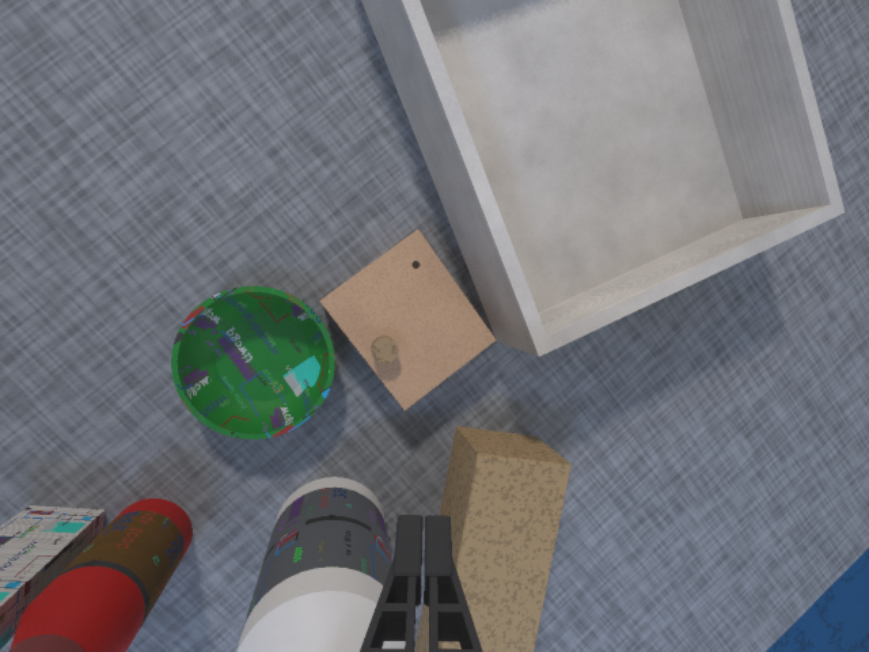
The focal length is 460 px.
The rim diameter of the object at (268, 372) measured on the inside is 76 millimetres.
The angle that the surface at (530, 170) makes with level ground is 0 deg.
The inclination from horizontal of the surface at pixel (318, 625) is 56 deg.
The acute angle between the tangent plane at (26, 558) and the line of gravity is 0 deg.
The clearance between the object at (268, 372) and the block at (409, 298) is 6 millimetres.
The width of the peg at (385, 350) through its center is 14 millimetres.
